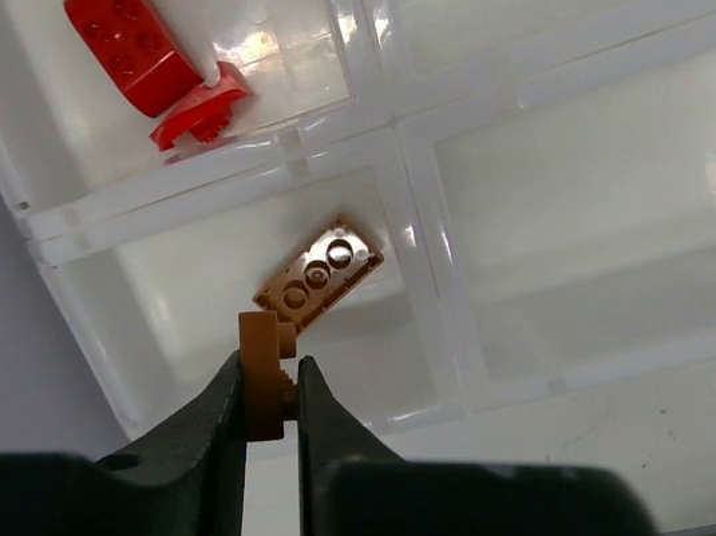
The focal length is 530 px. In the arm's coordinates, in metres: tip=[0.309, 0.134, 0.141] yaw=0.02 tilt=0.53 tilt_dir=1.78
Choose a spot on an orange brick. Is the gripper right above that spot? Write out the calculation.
Orange brick: pixel (320, 274)
Going straight down, the gripper lands at: (275, 363)
Error right in the picture ≈ 0.004 m
Error up in the picture ≈ -0.013 m (measured parallel to the ground, though from here the point appears above the landing spot)
Picture right, in the arm's axes = (cos(yaw), sin(yaw)) = (cos(0.02), sin(0.02)) = (1.000, 0.020)
Picture up, in the arm's axes = (-sin(yaw), cos(yaw)) = (-0.020, 1.000)
Move = error right × picture right + error up × picture up = 0.004 × (1.000, 0.020) + (-0.013) × (-0.020, 1.000) = (0.004, -0.013) m
New position = tip + move = (0.309, 0.134) + (0.004, -0.013) = (0.313, 0.121) m
Length of the move = √(0.004² + (-0.013)²) = 0.014 m
Lined up (within 0.02 m)? 0.014 < 0.02, so yes
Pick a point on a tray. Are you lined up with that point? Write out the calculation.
Tray: pixel (395, 211)
Going straight down, the gripper lands at: (275, 363)
Error right in the picture ≈ 0.035 m
Error up in the picture ≈ 0.034 m
Picture right, in the arm's axes = (cos(yaw), sin(yaw)) = (cos(0.02), sin(0.02)) = (1.000, 0.020)
Picture up, in the arm's axes = (-sin(yaw), cos(yaw)) = (-0.020, 1.000)
Move = error right × picture right + error up × picture up = 0.035 × (1.000, 0.020) + 0.034 × (-0.020, 1.000) = (0.034, 0.035) m
New position = tip + move = (0.309, 0.134) + (0.034, 0.035) = (0.343, 0.169) m
Length of the move = √(0.034² + 0.035²) = 0.049 m
Lined up (within 0.02 m)? 0.049 ≥ 0.02, so no
